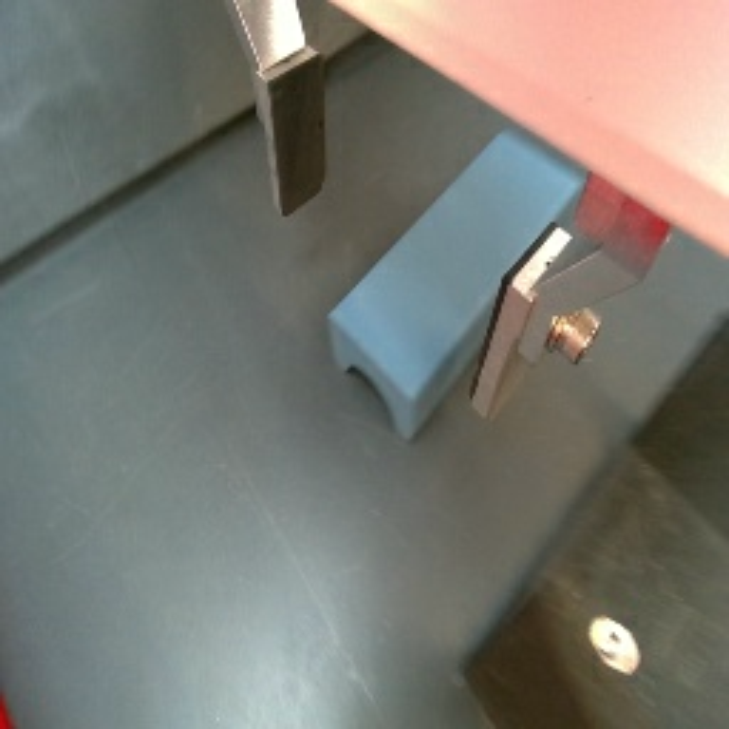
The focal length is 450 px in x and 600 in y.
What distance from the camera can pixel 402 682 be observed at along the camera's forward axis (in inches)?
4.91

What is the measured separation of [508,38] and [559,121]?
0.044 ft

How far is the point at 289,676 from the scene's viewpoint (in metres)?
0.127

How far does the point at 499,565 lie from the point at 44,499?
154 mm

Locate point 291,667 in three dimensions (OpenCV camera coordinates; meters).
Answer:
(-0.019, 0.065, 0.128)

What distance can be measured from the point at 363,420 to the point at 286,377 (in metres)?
0.032

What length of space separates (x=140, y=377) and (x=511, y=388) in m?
0.136

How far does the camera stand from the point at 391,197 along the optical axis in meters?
0.205

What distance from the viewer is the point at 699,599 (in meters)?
0.123

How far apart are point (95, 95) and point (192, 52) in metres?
0.047

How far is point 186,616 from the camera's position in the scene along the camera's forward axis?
0.135 m

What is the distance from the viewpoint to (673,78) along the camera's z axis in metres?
0.060

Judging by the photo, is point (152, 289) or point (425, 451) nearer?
point (425, 451)

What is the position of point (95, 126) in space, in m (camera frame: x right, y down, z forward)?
(-0.119, -0.082, 0.201)

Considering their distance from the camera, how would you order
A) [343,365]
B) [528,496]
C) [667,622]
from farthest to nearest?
[343,365] → [528,496] → [667,622]

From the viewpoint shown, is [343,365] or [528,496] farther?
[343,365]

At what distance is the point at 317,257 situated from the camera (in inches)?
7.60

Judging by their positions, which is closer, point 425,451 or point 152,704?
point 152,704

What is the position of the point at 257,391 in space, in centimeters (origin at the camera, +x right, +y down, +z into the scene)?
(-3.7, 0.7, 16.7)

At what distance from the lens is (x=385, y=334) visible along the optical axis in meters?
0.146

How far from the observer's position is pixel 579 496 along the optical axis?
0.471 feet

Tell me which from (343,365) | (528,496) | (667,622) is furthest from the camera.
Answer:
(343,365)

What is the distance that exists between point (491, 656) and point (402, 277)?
94 millimetres
